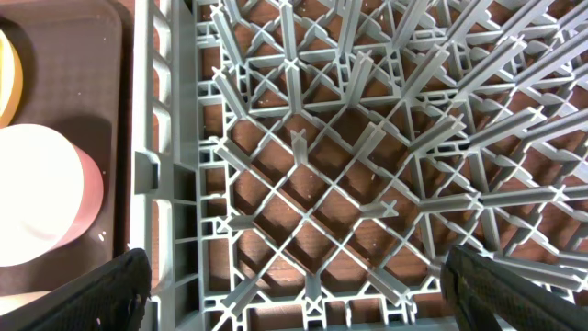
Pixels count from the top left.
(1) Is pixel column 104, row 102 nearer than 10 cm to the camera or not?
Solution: no
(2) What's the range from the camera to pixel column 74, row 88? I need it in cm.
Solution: 31.7 cm
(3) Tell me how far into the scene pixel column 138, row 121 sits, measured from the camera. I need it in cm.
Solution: 20.0 cm
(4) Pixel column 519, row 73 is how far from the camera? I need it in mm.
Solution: 283 mm
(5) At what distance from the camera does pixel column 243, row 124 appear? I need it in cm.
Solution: 29.6 cm
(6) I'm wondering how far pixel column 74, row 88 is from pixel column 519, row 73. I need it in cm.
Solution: 45.3 cm
